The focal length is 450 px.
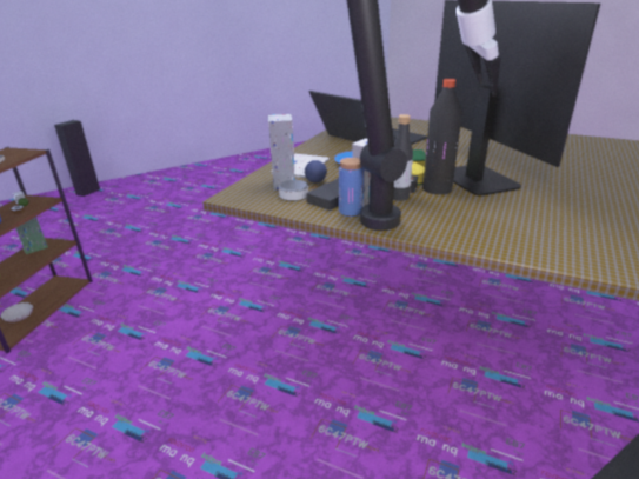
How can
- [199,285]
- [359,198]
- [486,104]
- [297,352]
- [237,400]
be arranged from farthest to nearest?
[199,285] → [297,352] → [237,400] → [486,104] → [359,198]

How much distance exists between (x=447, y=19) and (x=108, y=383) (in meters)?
1.726

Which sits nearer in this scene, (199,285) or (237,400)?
(237,400)

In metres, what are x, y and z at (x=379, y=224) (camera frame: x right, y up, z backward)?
(0.148, 0.038, -1.098)

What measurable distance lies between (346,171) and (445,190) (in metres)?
0.344

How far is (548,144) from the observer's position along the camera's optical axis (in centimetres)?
109.9

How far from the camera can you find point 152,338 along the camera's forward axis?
6.226ft

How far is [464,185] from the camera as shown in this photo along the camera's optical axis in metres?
1.333

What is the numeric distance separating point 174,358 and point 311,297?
2.177ft

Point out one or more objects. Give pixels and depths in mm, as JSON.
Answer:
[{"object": "box", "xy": [281, 148], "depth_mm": 1298}, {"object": "ball", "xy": [315, 171], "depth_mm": 1354}, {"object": "jar", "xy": [351, 186], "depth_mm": 1138}, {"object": "can", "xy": [293, 190], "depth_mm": 1264}]

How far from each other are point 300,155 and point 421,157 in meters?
0.425

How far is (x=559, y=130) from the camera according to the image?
1061 millimetres

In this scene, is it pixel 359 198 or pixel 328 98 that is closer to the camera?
pixel 359 198

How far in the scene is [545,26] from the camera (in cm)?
105.1

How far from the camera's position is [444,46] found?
143.6 cm

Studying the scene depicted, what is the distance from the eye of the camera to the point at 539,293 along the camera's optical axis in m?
2.104

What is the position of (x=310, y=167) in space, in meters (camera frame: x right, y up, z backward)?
(-0.028, 0.217, -1.358)

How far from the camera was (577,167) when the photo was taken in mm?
1474
